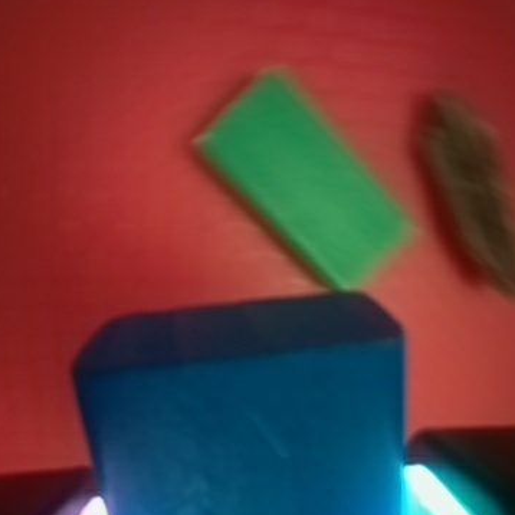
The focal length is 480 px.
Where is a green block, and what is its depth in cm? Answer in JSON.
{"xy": [272, 146], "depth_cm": 12.0}
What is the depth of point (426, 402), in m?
0.15
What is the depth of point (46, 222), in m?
0.12
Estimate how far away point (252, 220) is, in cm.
13.0
